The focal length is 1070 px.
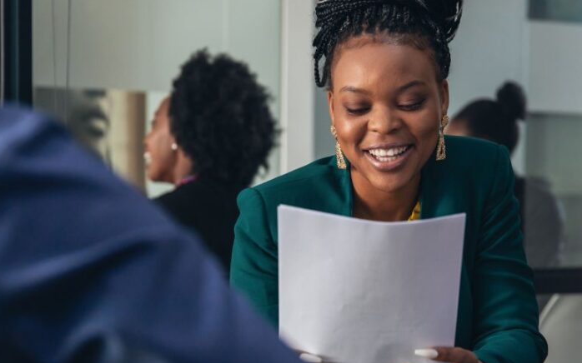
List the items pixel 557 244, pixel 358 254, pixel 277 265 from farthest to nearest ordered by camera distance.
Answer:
pixel 557 244 → pixel 277 265 → pixel 358 254

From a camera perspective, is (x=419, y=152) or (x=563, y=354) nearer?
(x=419, y=152)

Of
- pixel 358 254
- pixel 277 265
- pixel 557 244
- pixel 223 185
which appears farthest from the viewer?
pixel 557 244

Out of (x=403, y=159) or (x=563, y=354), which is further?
(x=563, y=354)

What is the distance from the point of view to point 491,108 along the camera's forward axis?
413 cm

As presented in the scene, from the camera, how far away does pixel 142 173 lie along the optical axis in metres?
3.66

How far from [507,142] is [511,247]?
83.0 inches

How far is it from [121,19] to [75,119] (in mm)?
370

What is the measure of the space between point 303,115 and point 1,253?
3359mm

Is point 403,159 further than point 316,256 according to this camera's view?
Yes

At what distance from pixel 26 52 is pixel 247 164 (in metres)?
0.76

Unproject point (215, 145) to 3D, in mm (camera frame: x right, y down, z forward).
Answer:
(-240, -115, 3423)

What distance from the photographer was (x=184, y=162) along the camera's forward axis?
352cm

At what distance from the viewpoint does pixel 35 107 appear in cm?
339

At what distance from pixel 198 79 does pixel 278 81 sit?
350mm

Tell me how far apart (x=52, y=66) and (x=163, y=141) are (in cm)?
44

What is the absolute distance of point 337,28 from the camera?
215 cm

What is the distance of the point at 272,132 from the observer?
11.8 ft

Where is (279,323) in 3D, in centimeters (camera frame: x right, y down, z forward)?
(-2, 23, 171)

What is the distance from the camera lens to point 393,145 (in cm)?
206

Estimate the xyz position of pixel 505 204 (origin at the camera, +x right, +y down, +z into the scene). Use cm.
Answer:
(43, 5, 214)

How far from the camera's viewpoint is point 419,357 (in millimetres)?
1676

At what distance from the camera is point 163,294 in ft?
1.74
